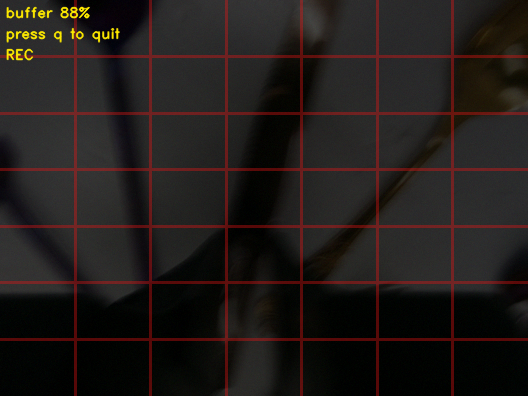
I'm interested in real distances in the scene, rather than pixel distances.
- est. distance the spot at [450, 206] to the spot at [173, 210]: 12.9 cm
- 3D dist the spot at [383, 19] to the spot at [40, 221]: 16.1 cm
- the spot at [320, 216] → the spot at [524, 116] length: 9.5 cm
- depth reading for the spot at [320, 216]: 14.8 cm
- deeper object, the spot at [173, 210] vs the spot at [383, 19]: The spot at [173, 210]
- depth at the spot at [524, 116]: 13.4 cm
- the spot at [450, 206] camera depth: 15.1 cm
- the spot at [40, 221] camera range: 13.9 cm
